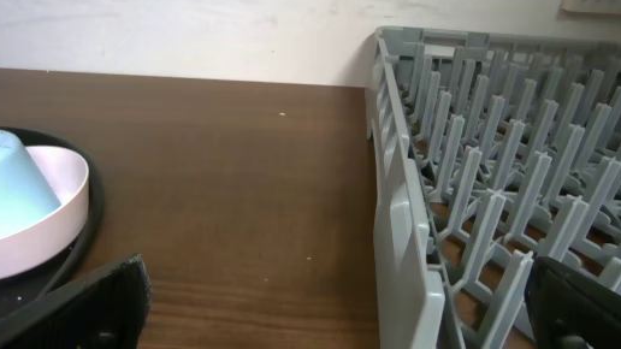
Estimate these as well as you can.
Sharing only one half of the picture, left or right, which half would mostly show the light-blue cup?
Left.

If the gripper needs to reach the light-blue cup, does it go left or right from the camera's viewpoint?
Left.

